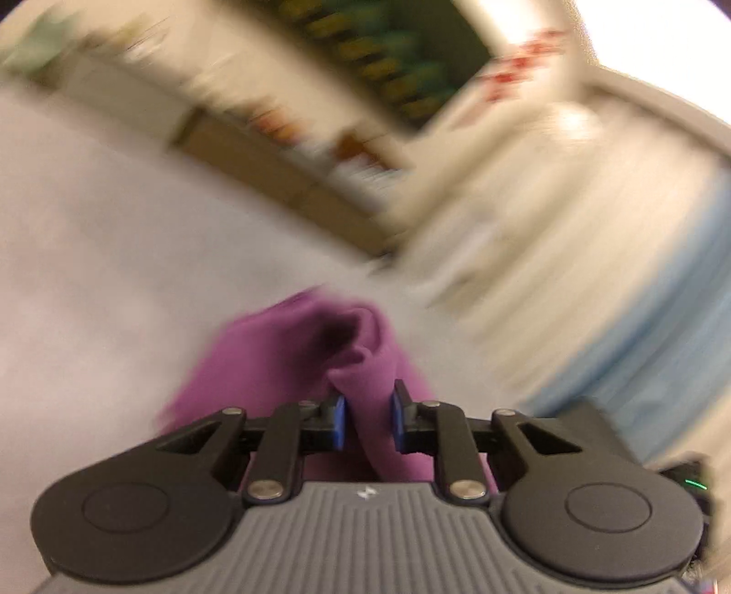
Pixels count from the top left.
Let me know whether the curtains at (617,273) is farther from the camera than 0.7 meters.
Yes.
Point (293,333) is how far from the camera in m?
0.16 meters.
Work out how far point (340,130) is from the camera's viewpoint. Measure in m.
1.58 meters.
Quick one: depth of point (367,106) in m?
1.53 meters.
nearer the camera? point (640,426) or point (119,239)
Point (119,239).
Which has the larger distance to the camera, point (195,389) or point (501,228)?
Point (501,228).
